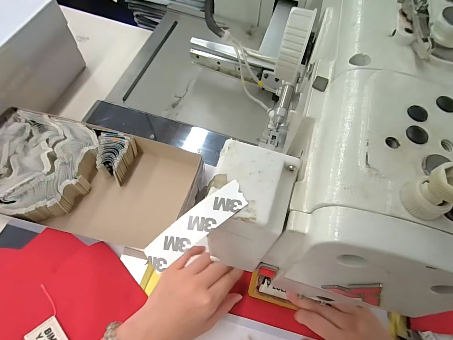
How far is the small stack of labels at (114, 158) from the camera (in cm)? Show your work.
Edge pixels: (120, 133), (120, 185)
Real span ≈ 8.1 cm
Span in the image = 185 - 133 = 52 px
Focal length ≈ 250 px
Depth = focal length * real span / span in the image = 250 * 8.1 / 52 = 38.9 cm
